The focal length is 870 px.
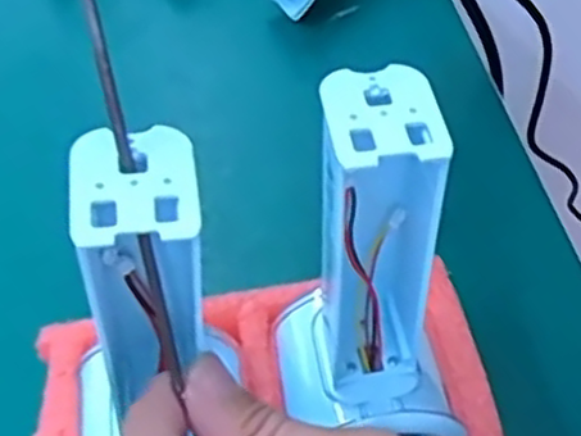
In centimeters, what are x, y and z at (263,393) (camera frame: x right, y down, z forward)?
(-0.9, 5.8, 28.9)

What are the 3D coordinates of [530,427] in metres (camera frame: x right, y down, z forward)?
(0.089, 0.078, 0.314)

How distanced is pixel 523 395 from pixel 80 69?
1.011 feet

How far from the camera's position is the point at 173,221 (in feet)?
0.588

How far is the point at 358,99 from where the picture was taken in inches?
7.81

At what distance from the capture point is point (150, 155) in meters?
0.191

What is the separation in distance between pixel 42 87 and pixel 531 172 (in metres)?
0.266

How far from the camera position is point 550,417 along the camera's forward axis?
318 millimetres

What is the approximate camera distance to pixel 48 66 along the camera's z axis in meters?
0.490

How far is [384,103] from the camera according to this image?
197 mm

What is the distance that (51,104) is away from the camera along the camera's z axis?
1.592 feet

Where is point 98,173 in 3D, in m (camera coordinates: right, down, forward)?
(-0.040, -0.009, 0.186)

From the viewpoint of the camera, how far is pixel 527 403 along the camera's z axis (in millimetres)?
321

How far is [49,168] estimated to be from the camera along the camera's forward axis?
0.480 metres

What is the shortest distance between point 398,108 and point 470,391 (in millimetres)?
121
